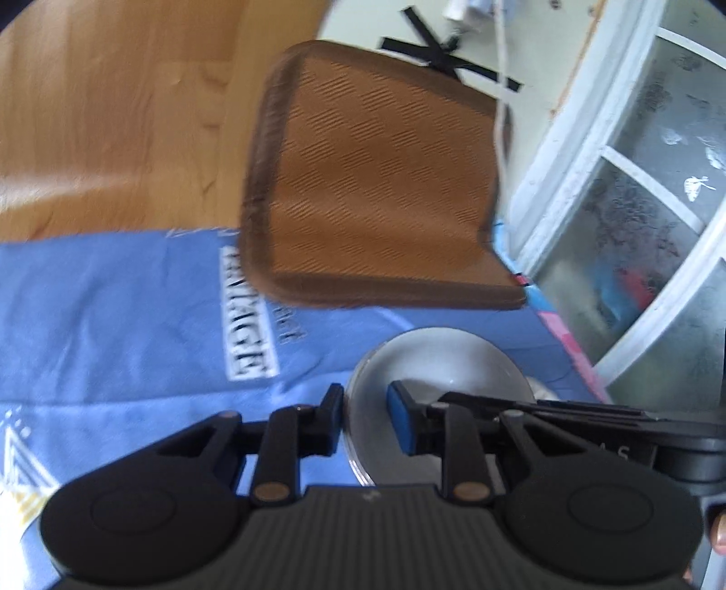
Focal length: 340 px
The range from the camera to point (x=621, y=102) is 35.9 cm.
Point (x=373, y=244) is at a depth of 39.7 cm.
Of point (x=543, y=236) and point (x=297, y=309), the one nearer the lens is point (x=297, y=309).
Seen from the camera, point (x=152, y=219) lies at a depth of 33.2 cm.
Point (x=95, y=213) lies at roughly 29.5 cm from the camera.
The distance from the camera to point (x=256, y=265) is 31.6 cm.
